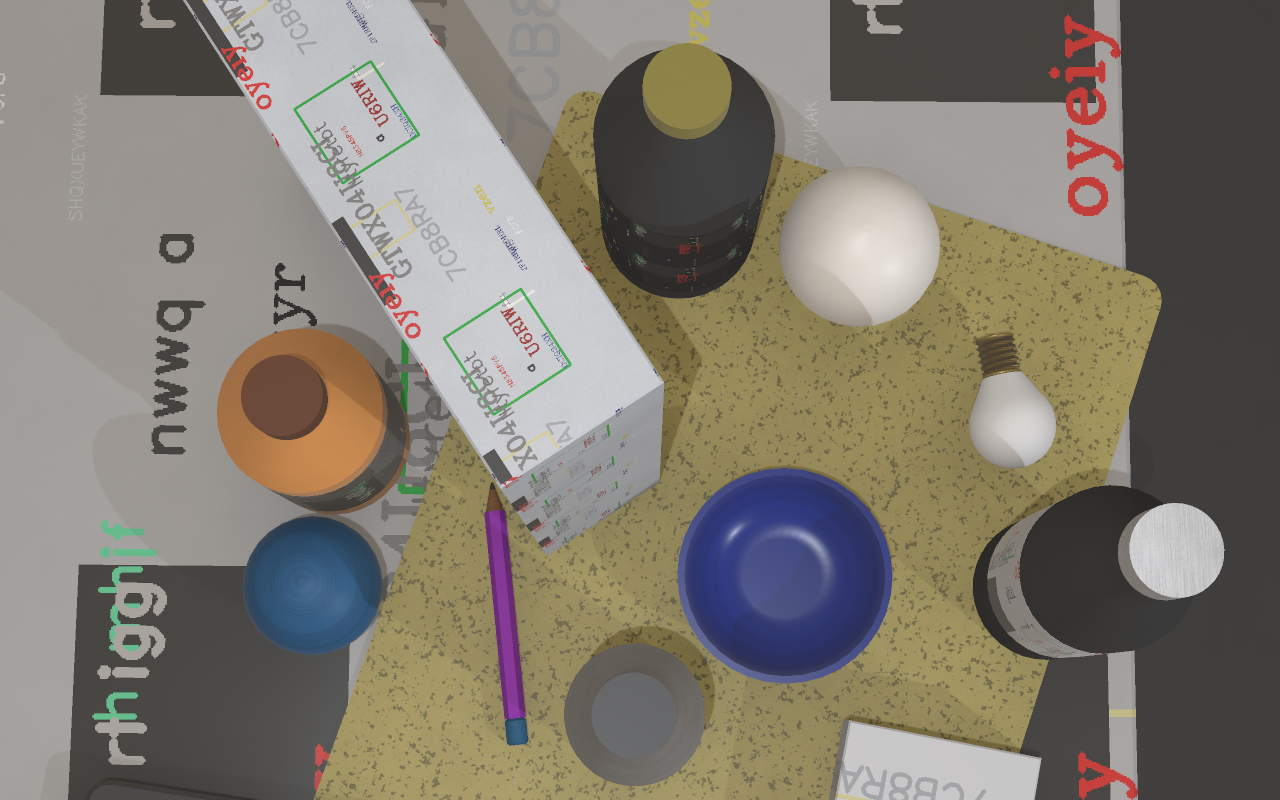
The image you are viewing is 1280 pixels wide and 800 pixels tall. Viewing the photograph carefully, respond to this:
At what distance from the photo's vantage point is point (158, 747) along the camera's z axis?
35.45 inches

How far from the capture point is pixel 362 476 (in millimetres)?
842

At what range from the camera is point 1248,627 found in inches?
66.83

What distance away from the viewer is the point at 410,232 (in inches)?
24.90

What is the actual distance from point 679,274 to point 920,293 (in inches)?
3.95

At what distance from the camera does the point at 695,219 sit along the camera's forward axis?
77.9cm

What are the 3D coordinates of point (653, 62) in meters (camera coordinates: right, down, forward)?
(0.005, -0.114, 0.724)

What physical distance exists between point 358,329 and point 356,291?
17 mm

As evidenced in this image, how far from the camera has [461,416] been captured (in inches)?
24.60

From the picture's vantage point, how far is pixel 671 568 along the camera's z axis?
0.909 m

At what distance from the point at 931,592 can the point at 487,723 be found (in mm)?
195

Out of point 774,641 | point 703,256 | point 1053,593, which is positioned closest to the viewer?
point 1053,593

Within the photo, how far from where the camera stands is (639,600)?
2.975 ft

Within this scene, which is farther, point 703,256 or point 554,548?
point 554,548

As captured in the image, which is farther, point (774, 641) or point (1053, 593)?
point (774, 641)

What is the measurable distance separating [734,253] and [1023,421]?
0.138 m

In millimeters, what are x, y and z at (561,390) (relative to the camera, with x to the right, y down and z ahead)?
(-23, -3, 626)
